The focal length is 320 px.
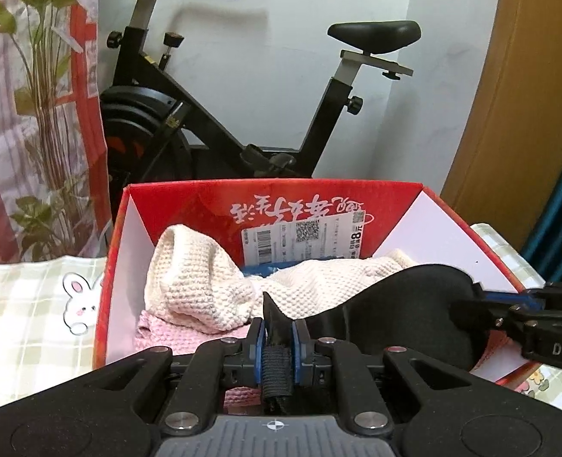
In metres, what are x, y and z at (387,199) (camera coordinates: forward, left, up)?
(0.331, -0.114, 0.032)

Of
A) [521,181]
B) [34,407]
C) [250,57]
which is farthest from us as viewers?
[250,57]

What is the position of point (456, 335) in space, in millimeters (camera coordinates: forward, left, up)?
(189, -122, -72)

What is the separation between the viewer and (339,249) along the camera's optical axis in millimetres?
350

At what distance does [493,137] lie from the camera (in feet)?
1.79

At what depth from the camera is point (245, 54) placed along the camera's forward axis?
1.00 metres

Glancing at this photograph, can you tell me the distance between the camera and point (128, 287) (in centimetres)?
19.0

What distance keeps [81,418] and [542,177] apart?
88.2 cm

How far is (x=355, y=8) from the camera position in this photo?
904 mm

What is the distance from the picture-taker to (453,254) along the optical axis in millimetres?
282

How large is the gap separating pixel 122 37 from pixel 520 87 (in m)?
0.98

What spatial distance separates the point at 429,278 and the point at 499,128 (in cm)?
53.1

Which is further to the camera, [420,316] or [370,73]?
[370,73]

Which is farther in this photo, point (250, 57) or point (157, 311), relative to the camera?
point (250, 57)

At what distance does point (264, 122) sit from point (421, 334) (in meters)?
1.07

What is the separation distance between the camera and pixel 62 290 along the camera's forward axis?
0.30 meters

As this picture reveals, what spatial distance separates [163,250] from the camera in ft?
0.69
